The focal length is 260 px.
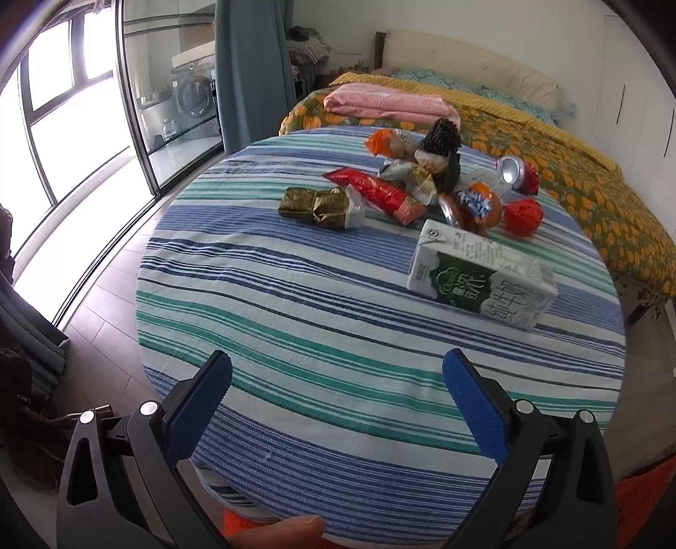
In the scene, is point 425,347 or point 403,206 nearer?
point 425,347

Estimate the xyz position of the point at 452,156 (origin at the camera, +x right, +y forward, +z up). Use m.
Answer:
(0.134, 0.254, 0.147)

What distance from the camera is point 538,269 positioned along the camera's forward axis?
6.08 inches

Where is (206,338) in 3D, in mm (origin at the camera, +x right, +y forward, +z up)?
(-97, 172, -41)

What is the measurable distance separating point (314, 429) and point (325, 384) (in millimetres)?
30

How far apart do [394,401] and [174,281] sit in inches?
8.35

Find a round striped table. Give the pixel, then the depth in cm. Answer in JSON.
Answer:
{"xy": [295, 337], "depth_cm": 17.6}

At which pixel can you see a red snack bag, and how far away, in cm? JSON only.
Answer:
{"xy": [378, 195], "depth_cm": 26.3}

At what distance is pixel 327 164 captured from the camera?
14.29 inches

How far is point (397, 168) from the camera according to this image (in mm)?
267

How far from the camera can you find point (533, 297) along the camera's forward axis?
15.4cm

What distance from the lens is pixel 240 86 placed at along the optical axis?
122.5cm

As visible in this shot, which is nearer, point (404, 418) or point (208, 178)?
point (404, 418)

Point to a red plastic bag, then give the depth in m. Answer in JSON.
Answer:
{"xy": [521, 216], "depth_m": 0.246}

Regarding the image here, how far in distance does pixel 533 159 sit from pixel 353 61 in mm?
2218

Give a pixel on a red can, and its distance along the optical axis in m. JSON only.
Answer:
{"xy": [519, 174], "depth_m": 0.326}

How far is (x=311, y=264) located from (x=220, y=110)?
5.702 feet

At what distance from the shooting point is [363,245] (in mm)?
242

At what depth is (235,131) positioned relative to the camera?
1.466 m

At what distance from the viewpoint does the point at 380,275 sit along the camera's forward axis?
0.216 m

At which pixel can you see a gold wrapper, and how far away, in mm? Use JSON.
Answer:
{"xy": [320, 208], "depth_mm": 247}

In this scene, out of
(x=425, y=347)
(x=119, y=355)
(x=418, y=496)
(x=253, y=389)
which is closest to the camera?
(x=418, y=496)
